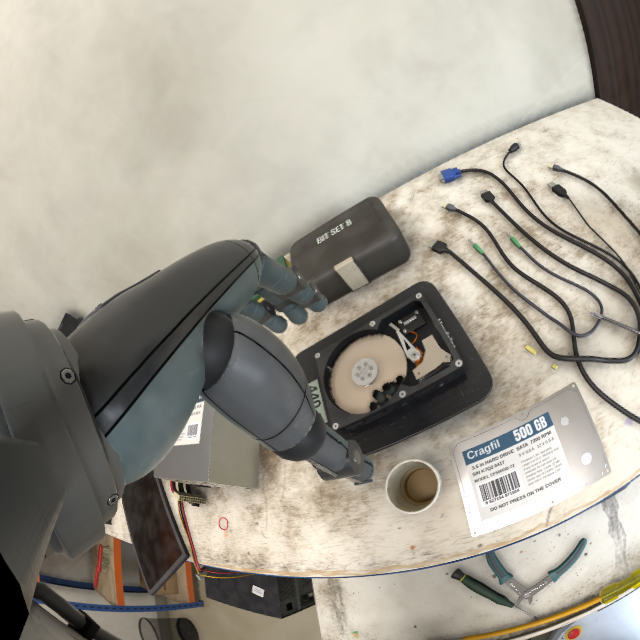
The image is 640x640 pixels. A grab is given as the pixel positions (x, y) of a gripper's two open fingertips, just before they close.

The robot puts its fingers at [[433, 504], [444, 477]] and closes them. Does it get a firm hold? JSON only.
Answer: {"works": false, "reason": "too_narrow"}

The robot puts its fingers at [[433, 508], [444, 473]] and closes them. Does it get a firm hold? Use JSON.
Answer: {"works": false, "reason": "too_narrow"}

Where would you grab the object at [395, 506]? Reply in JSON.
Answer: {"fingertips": [[418, 449], [422, 521]]}

